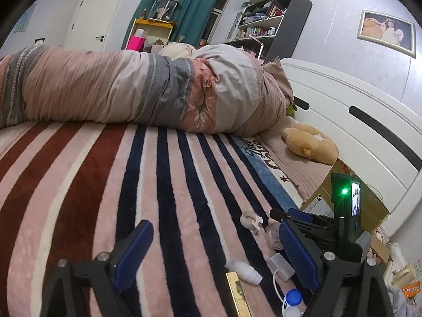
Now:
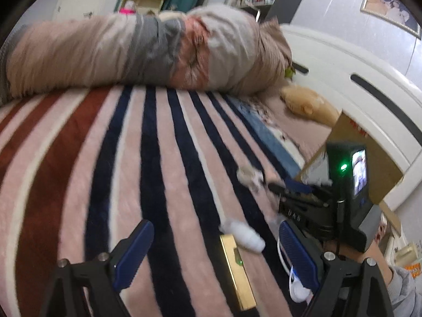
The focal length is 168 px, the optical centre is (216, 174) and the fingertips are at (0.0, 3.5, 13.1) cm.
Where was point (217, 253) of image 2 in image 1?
[223, 286]
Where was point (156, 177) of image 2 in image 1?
[173, 223]
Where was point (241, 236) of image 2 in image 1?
[243, 272]
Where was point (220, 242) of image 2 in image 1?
[226, 277]
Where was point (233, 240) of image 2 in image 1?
[236, 275]
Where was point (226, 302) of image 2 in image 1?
out of view
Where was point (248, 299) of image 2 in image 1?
out of view
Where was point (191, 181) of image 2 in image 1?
[202, 226]
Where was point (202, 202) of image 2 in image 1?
[211, 245]
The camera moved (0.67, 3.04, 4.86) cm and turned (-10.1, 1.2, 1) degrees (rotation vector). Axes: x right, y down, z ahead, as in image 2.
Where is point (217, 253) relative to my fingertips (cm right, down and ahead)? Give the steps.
Match in image 1: (223, 286)
Lens distortion: too large to triangulate
Depth by eye ≈ 17.9 cm
Right of the camera ≈ 0.0 cm
Down from the camera ≈ 9.2 cm
Offset = (right, down, depth) - fingertips = (0.0, 9.2, 17.9) - (0.0, 3.5, 13.1) = (0.0, 5.7, 4.8) cm
Would closing now pinch that exact spot? no
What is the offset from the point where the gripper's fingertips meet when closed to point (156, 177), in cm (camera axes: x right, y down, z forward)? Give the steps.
Match in image 1: (173, 223)
Lens distortion: too large to triangulate
Depth by eye ≈ 22.5 cm
Right of the camera ≈ -8.5 cm
Down from the camera ≈ 0.4 cm
Offset = (right, down, depth) - fingertips = (-8.5, 0.4, 22.5) - (0.0, 3.5, 13.1) = (-8.5, -3.1, 9.4) cm
Would closing now pinch that exact spot? no
